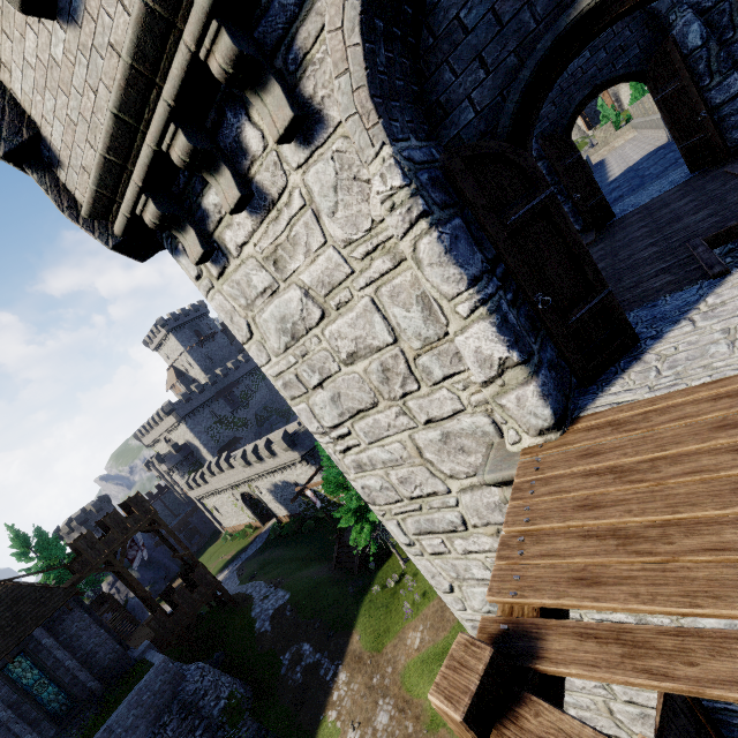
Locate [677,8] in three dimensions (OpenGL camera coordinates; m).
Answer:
(5.80, 6.78, -6.94)

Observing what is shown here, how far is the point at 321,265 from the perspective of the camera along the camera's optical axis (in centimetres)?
393

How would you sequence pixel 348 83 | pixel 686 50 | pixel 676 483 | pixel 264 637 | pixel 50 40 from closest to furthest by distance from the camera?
1. pixel 676 483
2. pixel 348 83
3. pixel 50 40
4. pixel 686 50
5. pixel 264 637

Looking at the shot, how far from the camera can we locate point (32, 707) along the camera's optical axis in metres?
21.0

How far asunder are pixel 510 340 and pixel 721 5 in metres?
9.00

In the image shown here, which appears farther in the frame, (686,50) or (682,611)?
(686,50)

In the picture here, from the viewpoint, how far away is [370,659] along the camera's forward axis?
73.5 feet

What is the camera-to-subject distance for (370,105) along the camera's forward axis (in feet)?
9.45

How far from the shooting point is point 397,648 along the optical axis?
2183 centimetres

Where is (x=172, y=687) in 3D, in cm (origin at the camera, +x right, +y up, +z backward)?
(-1176, -1906, -2206)

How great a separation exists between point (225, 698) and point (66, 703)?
9.31 metres

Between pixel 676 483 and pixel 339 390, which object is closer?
pixel 676 483

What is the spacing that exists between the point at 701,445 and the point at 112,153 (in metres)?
5.76

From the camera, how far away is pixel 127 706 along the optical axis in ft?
67.3

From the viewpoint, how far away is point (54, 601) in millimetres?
23156

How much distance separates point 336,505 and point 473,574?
4011cm

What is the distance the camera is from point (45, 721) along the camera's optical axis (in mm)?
21234

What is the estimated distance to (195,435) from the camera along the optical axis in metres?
65.6

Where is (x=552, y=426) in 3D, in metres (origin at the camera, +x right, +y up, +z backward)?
(1.66, -0.51, -3.33)

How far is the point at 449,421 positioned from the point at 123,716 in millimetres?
28455

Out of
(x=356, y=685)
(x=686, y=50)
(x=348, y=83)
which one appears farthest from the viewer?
(x=356, y=685)

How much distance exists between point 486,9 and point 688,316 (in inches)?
134

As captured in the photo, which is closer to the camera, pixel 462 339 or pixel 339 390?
pixel 462 339
